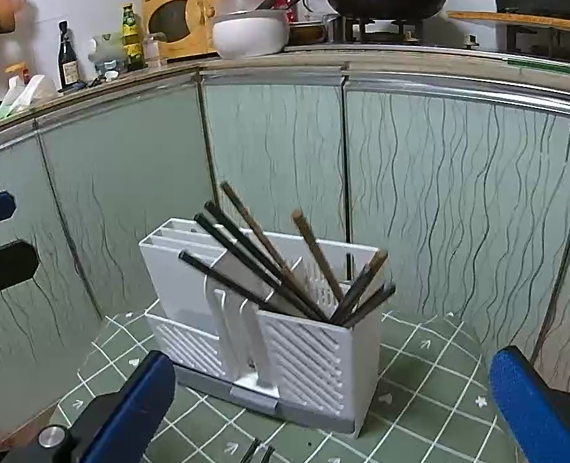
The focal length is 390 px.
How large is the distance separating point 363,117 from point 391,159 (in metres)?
0.096

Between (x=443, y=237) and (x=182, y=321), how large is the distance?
0.495 metres

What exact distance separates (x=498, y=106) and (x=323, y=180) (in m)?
0.402

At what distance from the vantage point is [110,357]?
49.4cm

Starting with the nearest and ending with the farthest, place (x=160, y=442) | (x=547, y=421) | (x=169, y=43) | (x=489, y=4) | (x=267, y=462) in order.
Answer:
(x=547, y=421) < (x=267, y=462) < (x=160, y=442) < (x=489, y=4) < (x=169, y=43)

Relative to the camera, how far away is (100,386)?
0.449m

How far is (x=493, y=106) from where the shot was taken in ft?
1.726

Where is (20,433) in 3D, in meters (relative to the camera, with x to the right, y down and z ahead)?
(-0.725, 0.515, 0.766)

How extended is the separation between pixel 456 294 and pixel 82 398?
2.207ft

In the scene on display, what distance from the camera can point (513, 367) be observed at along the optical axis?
91 mm

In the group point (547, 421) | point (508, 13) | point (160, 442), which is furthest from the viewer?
point (508, 13)

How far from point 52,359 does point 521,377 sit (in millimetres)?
1037

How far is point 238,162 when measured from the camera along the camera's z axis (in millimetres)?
1000

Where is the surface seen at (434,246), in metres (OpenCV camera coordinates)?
(0.281, 0.028, 0.708)

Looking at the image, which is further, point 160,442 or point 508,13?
point 508,13

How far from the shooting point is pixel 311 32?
971 mm

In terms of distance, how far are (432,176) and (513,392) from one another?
61.6 centimetres

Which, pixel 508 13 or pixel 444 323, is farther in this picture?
pixel 508 13

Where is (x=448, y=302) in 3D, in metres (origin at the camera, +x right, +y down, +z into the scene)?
(0.326, 0.142, 0.732)

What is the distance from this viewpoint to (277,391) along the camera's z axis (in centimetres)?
37.6

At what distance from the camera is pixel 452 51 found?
0.608 meters

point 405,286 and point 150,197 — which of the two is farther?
point 150,197

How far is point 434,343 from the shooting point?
457mm
